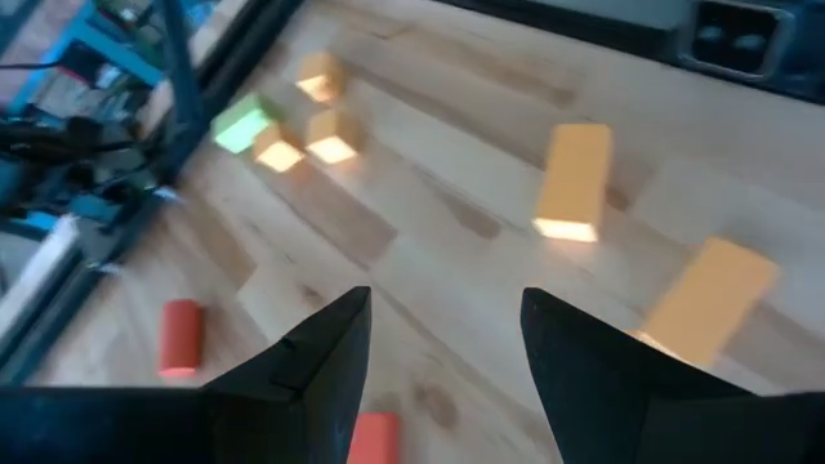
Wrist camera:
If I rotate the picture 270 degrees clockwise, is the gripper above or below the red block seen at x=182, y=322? above
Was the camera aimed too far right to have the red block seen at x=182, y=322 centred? yes
